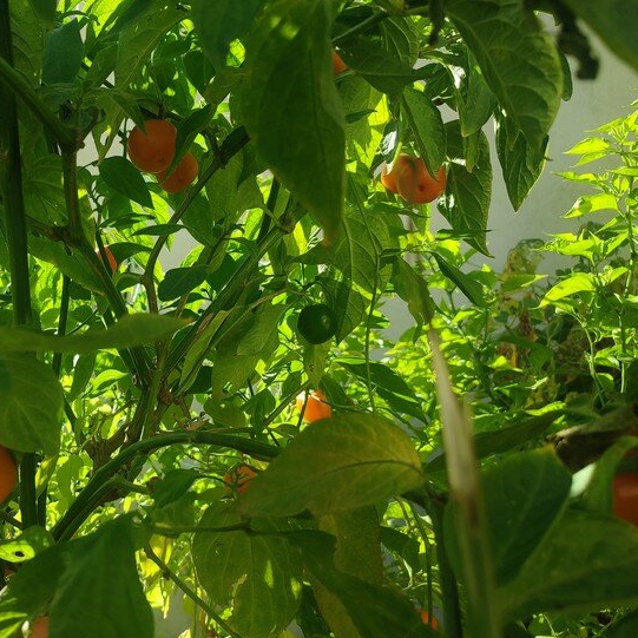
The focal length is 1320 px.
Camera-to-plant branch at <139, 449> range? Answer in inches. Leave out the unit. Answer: 20.8
